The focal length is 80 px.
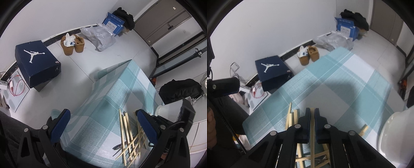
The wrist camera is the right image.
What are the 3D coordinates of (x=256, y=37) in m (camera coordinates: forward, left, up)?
(0.440, 0.474, 0.446)

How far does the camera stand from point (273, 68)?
54.2cm

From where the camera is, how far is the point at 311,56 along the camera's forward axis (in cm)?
70.1

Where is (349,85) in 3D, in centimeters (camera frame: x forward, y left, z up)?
(13.2, -6.5, 0.8)

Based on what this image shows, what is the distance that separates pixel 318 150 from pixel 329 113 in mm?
61

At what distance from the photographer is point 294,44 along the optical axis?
2.442ft

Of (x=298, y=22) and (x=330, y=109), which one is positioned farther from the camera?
(x=298, y=22)

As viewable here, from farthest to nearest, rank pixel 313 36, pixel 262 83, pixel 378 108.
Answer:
pixel 313 36, pixel 262 83, pixel 378 108

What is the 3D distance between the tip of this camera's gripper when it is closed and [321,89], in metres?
0.04

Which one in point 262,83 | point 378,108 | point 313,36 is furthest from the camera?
point 313,36

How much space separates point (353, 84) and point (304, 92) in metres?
0.09

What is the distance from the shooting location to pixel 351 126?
0.10m

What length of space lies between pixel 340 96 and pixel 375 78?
9.4 cm

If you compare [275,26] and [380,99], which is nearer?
[380,99]

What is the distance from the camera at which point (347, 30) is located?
0.80 m

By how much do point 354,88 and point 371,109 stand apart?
2.00 inches

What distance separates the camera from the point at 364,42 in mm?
893

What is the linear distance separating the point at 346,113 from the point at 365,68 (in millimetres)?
110

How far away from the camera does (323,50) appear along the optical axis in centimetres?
82.4

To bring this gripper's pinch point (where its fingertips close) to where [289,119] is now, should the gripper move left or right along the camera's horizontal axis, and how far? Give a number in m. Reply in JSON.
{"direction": "left", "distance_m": 0.037}

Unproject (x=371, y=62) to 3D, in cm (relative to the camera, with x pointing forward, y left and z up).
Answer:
(69.5, -66.6, 32.1)

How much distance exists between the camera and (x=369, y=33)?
1101mm

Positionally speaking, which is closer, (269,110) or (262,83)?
(269,110)

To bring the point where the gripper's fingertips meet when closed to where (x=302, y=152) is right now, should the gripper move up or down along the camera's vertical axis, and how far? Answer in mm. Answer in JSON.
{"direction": "down", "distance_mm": 55}

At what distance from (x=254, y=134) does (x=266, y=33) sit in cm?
74.0

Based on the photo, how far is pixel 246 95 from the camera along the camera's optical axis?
66.1cm

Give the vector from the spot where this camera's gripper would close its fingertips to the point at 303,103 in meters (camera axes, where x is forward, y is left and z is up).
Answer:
(0.000, 0.016, 0.014)
